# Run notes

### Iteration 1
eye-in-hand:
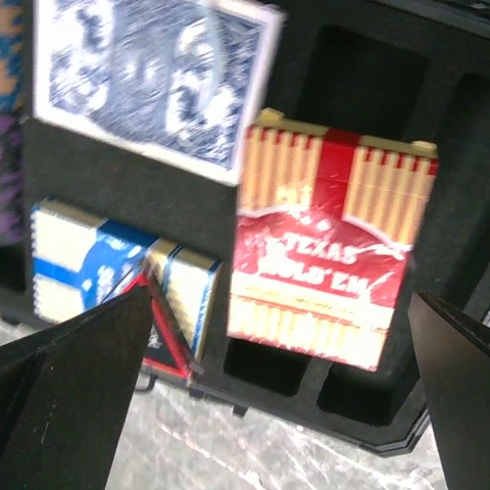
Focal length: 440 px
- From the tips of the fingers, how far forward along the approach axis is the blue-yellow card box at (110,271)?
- Around 0.041 meters.
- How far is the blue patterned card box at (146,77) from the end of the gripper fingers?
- Around 0.094 meters.
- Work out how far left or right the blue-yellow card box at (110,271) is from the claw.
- Left by 0.081 meters.

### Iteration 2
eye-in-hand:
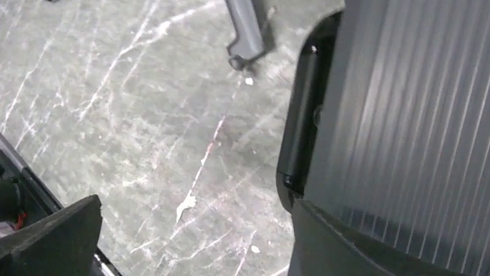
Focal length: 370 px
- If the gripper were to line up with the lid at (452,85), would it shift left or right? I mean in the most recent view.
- Right.
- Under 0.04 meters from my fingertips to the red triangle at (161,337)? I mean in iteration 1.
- No.
